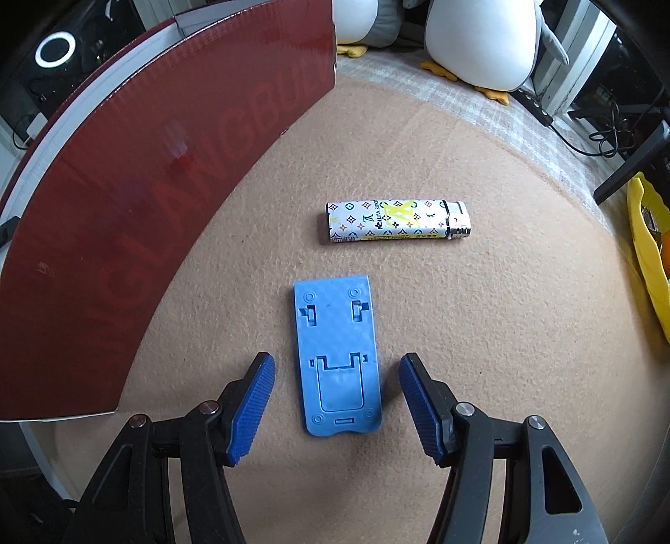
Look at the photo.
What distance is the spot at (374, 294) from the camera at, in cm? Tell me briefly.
From where the picture was taken, the spot at (374, 294) is about 13 centimeters away.
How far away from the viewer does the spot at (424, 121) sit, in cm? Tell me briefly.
The distance between the lens and the spot at (424, 121) is 16 centimeters.
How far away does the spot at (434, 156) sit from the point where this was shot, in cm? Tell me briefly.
In this image, the depth of the spot at (434, 156) is roughly 15 centimeters.
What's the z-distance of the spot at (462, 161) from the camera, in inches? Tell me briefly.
The range from the camera to the spot at (462, 161) is 6 inches.
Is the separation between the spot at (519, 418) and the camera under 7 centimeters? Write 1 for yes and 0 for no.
0
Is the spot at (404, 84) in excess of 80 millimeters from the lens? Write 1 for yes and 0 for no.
1
